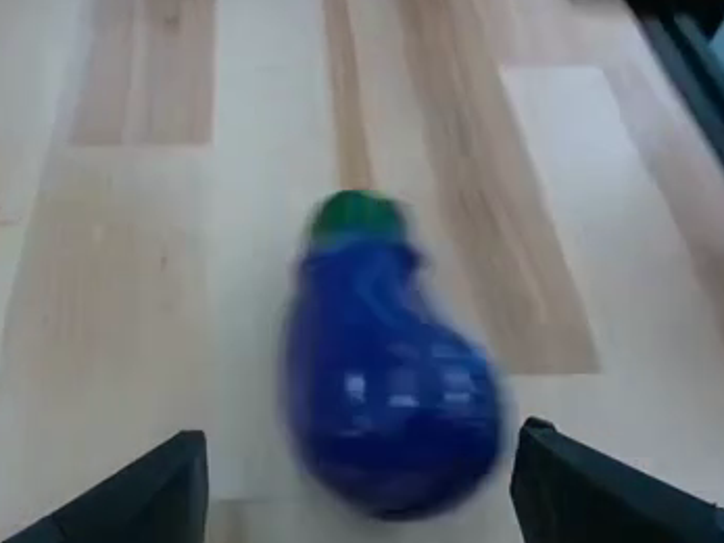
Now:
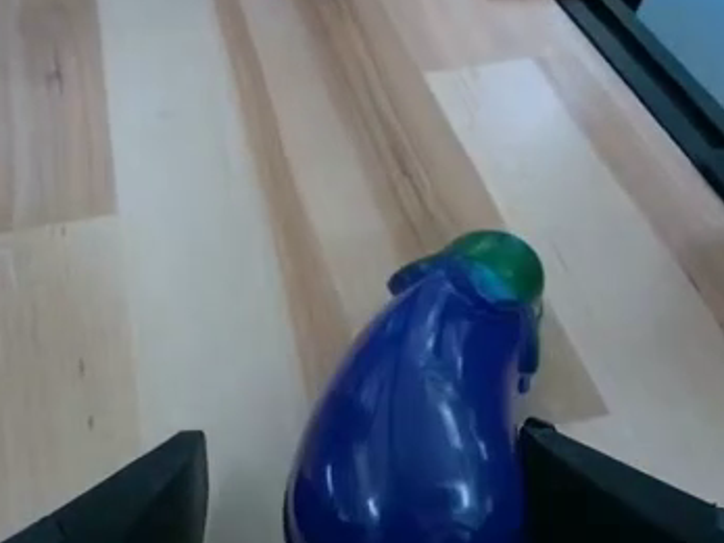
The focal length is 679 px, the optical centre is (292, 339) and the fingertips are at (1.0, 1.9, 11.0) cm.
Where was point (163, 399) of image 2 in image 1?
[229, 298]
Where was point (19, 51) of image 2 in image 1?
out of view
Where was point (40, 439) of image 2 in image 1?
[124, 312]
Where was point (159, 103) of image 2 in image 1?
[259, 58]
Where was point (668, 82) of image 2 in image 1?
[723, 106]
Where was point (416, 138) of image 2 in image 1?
[481, 123]
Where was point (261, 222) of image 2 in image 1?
[332, 173]
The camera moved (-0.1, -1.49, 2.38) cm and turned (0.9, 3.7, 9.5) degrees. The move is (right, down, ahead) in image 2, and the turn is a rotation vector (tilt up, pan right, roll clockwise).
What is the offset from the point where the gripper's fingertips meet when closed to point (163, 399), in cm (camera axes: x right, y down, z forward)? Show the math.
Same point in image 1: (229, 298)
Lens distortion: small
With the camera's turn undone = (229, 298) rotated by (-0.9, -3.7, -9.5) degrees = (180, 323)
Parallax in y = 323 - 399 = -76 px
Pixels from centre = 323 - 339 = -16 px
Depth = (focal length * move down - pixels from centre * move ahead) / parallax = (679 * (-1.49) - (-16) * 2.38) / (-76) = (-1011.71 - (-38.08)) / (-76) = -973.63 / (-76) = 12.8 cm
Right of the camera = (x - centre x) * depth / focal length = (163 - 292) * 12.8 / 679 = -2.4 cm
Down from the camera = (y - centre y) * depth / focal length = (399 - 339) * 12.8 / 679 = 1.1 cm
From the fingertips = (right, down, depth) - fingertips = (-2.4, 1.1, 12.8) - (1.0, 1.9, 11.0) = (-3.4, -0.8, 1.8) cm
If I closed now, would that point be between the fingertips? no
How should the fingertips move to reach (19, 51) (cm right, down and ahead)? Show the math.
Same point in image 1: out of view, so can't triangulate
Depth by eye ≈ 19.8 cm
Right of the camera = (x - centre x) * depth / focal length = (19 - 292) * 19.8 / 679 = -8.0 cm
Down from the camera = (y - centre y) * depth / focal length = (51 - 339) * 19.8 / 679 = -8.4 cm
From the fingertips = (right, down, depth) - fingertips = (-8.0, -8.4, 19.8) - (1.0, 1.9, 11.0) = (-9.0, -10.3, 8.8) cm
If I closed now, would that point be between the fingertips? no
